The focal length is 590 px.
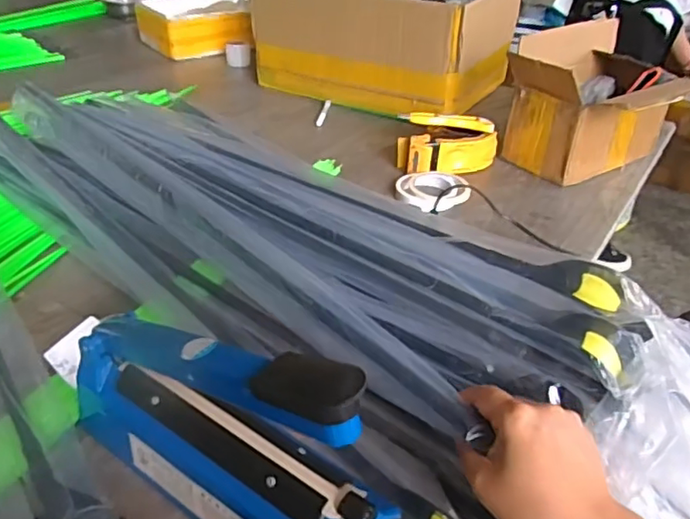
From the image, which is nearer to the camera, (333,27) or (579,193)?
(579,193)

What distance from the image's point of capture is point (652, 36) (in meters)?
1.58

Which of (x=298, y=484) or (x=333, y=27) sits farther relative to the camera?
(x=333, y=27)

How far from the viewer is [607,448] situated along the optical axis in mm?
423

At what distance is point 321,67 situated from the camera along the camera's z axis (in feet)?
3.79

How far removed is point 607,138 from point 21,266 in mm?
827

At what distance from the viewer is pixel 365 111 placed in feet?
3.76

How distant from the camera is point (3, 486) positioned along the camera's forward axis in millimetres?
449

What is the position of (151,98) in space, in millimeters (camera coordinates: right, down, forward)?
(-364, -302, 1116)

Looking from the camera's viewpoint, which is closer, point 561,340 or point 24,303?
point 561,340

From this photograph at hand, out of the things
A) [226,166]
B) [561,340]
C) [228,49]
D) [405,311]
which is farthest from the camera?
[228,49]

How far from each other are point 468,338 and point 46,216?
1.867 ft

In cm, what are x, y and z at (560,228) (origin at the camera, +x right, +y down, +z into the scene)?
(30.3, -4.3, 82.1)

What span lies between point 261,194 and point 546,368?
0.36 m

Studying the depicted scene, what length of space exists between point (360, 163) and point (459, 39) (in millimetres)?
272

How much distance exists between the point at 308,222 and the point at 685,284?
1.61 m

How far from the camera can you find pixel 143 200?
0.69 m

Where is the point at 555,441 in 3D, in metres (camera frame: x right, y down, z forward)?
(0.130, 0.112, 0.363)

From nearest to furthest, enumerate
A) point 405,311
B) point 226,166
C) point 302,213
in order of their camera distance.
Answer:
1. point 405,311
2. point 302,213
3. point 226,166

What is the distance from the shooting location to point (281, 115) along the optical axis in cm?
112.7

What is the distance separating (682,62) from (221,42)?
144.2cm

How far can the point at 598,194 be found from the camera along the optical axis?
2.955 feet

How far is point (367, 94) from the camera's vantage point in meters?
1.13
